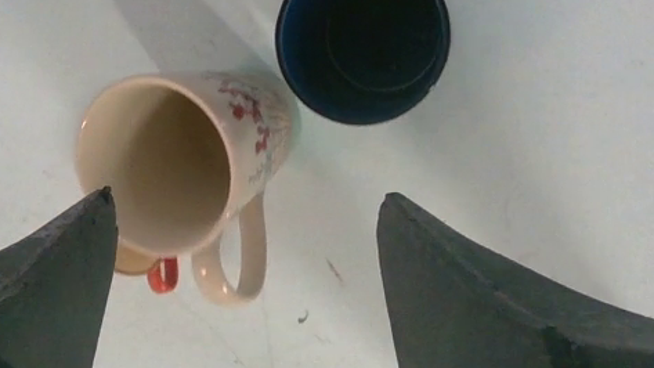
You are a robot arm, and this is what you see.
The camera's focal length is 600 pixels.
### If this shot were displayed unmirrored, unlike a selfie preview, is the tan cup near (184, 143) on the right or left of the dark blue cup near (362, 25)?
left

### To push the tan cup near (184, 143) toward the dark blue cup near (362, 25), should I put my hand on the left or right side of the tan cup near (184, 143), as seen from the camera?
left

